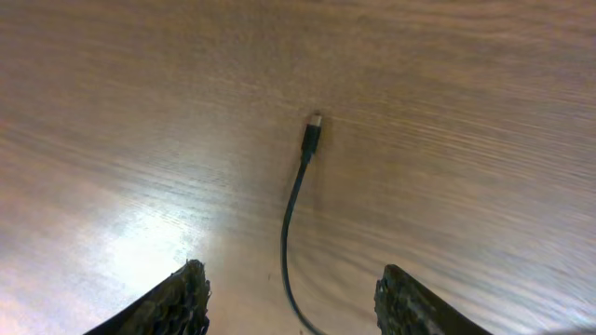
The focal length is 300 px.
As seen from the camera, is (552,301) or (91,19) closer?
(552,301)

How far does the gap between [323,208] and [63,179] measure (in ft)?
0.91

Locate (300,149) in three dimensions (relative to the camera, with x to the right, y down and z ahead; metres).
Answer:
(0.004, -0.012, 0.214)

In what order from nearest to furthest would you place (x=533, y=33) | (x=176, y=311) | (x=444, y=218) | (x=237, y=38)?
(x=176, y=311) → (x=533, y=33) → (x=444, y=218) → (x=237, y=38)

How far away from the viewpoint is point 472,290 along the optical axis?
18.9 centimetres

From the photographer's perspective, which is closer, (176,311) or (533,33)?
(176,311)

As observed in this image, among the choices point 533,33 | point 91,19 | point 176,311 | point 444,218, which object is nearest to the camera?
point 176,311

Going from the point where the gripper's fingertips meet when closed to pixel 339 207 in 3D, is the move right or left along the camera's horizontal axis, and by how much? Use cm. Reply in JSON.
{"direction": "right", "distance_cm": 3.1}

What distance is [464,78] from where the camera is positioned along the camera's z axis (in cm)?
17.1

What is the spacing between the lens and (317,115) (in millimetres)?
203

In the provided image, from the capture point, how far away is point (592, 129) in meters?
0.15

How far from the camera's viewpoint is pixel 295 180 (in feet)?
0.71

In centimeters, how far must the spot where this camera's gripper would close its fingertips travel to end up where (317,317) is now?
16.1

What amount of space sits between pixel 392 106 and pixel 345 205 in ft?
0.24

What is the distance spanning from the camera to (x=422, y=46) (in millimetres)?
175

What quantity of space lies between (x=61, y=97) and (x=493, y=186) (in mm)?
369

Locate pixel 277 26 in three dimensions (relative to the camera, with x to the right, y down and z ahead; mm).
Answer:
(-12, -95, 203)

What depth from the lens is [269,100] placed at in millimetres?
215

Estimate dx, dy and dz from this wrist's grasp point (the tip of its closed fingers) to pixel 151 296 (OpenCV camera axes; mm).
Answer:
(-32, -5, -27)

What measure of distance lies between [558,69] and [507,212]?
0.08 meters

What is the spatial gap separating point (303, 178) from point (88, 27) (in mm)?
233

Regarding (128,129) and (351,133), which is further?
(128,129)

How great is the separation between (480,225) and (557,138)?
6.2cm

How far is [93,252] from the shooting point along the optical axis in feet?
1.03

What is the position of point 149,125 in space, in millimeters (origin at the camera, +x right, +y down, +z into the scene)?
(-125, -35, 258)

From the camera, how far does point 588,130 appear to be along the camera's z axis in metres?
0.15

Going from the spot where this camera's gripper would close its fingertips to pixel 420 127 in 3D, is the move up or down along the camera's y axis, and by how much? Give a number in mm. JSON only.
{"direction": "up", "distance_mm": 59}
